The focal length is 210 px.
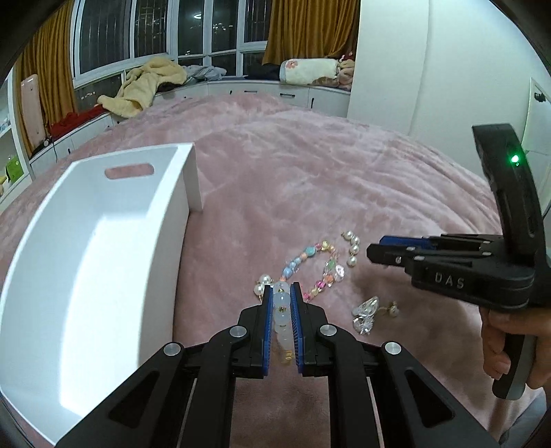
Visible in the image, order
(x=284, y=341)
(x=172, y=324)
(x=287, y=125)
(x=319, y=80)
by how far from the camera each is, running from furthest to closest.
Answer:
(x=319, y=80)
(x=287, y=125)
(x=172, y=324)
(x=284, y=341)

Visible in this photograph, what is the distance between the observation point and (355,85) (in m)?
0.912

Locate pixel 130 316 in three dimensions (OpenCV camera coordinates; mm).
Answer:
(-77, 41, 85)

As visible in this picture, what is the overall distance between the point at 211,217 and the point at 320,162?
0.787 ft

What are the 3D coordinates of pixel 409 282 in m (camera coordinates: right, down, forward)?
(0.153, 0.052, 0.208)

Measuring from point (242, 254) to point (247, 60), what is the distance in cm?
266.4

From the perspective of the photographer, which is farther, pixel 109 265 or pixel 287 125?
pixel 287 125

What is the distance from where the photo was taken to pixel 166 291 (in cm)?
15.6

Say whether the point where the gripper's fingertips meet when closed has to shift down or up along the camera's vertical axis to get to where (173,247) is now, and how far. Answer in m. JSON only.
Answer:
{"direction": "up", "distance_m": 0.026}

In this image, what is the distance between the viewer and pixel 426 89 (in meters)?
0.724

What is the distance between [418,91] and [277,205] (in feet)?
3.876

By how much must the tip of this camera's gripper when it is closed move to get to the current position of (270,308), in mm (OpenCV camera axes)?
(-4, 0, -30)

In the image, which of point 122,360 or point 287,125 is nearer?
point 122,360

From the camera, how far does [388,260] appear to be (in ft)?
0.525

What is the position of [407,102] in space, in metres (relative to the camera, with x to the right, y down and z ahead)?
(0.720, -0.754, 0.831)

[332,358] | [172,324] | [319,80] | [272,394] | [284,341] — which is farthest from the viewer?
[319,80]

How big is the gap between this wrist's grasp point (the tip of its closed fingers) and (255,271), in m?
0.090

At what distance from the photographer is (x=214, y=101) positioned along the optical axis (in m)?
0.554

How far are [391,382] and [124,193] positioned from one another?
1.042ft

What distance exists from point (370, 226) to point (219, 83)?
2087 millimetres

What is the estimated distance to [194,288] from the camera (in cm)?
19.9

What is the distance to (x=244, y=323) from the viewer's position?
0.088m

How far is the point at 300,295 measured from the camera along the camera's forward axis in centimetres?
10.8

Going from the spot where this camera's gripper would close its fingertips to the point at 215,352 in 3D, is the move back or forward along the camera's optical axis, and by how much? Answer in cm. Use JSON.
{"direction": "back", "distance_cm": 6.5}

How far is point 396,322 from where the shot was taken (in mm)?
178

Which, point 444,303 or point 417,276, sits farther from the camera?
point 444,303

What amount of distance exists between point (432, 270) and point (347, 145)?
451 millimetres
